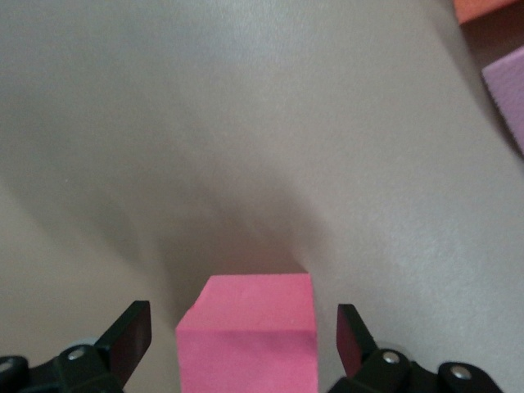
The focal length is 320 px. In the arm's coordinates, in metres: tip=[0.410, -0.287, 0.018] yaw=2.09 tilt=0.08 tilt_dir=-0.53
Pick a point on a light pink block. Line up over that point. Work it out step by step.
Light pink block: pixel (246, 337)
Going straight down, the gripper lands at: (244, 320)
Gap right in the image ≈ 0.006 m
Gap up in the image ≈ 0.012 m, after correcting for the viewing angle (in raw pixels, the point is below the landing spot)
Image right, in the arm's axes = (cos(yaw), sin(yaw)) = (cos(2.09), sin(2.09)) = (-0.496, 0.868)
Image up, in the arm's axes = (-sin(yaw), cos(yaw)) = (-0.868, -0.496)
Move = gap right × image right + gap up × image up = 0.006 × (-0.496, 0.868) + 0.012 × (-0.868, -0.496) = (-0.013, -0.001) m
Target = tip + move = (0.410, -0.287) + (-0.013, -0.001) = (0.397, -0.288) m
Distance to move = √((-0.013)² + (-0.001)²) = 0.013 m
Lined up before moving (within 0.02 m)? 0.013 < 0.02, so yes
